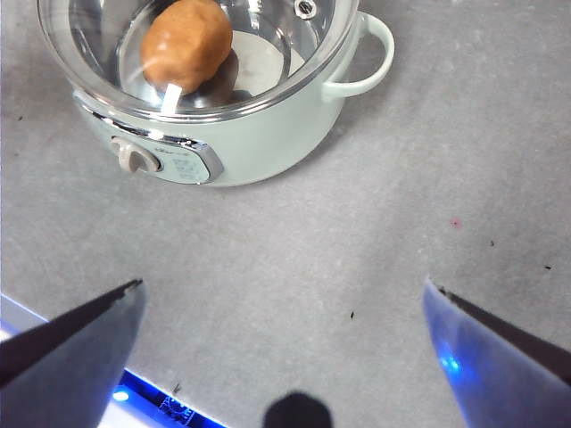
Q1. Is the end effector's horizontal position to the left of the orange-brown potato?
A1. no

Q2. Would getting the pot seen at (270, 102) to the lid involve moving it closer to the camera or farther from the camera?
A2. farther

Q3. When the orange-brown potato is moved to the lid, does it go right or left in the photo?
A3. right

